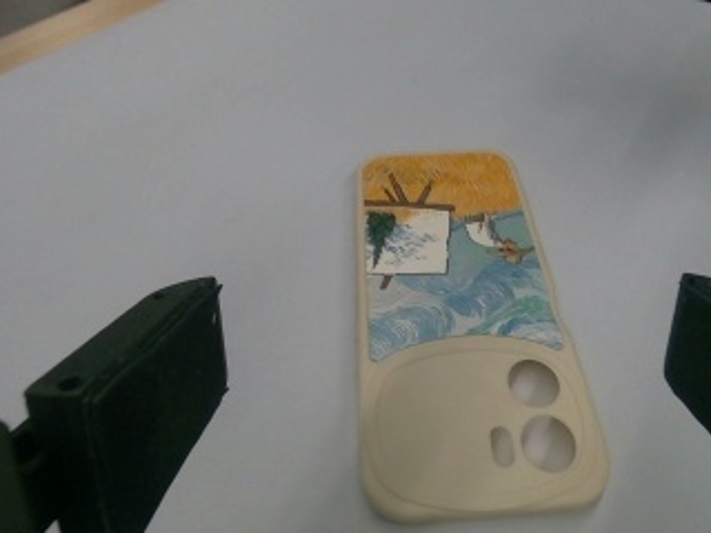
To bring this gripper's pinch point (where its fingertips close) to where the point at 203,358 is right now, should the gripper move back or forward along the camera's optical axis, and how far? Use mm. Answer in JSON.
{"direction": "back", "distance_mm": 29}

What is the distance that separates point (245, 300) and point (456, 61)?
0.220 m

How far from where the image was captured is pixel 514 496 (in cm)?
14.8

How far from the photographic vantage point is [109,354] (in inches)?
2.64

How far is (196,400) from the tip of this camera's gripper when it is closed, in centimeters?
5.6

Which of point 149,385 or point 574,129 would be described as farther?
point 574,129

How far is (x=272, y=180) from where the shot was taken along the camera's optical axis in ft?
0.851

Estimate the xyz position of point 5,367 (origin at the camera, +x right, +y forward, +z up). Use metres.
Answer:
(-0.139, 0.203, -0.040)

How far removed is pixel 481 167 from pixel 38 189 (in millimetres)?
232

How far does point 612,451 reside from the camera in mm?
163

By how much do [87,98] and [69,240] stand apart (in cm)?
12.3

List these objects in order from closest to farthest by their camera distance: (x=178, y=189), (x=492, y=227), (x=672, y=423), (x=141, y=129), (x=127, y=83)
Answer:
(x=672, y=423) → (x=492, y=227) → (x=178, y=189) → (x=141, y=129) → (x=127, y=83)

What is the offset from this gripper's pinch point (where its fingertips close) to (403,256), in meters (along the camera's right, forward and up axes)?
(0.002, 0.095, 0.012)

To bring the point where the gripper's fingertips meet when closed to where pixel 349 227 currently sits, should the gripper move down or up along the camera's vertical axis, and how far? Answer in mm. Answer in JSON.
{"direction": "up", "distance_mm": 26}

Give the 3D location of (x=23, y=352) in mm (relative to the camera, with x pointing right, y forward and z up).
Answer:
(-135, 207, -35)

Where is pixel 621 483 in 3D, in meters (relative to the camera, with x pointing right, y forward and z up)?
(0.090, 0.156, -0.074)

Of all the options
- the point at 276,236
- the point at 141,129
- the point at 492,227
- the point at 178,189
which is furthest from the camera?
the point at 141,129

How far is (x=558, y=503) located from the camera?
5.79 inches

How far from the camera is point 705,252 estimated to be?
0.208 metres

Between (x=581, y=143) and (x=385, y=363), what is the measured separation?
0.176 metres

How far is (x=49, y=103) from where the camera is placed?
1.035 feet

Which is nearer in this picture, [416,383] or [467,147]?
[416,383]

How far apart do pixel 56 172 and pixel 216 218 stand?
102 millimetres

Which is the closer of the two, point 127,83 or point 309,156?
point 309,156

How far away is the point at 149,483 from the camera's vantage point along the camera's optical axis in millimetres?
70

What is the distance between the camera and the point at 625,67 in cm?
30.0

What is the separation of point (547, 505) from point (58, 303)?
21.3 cm
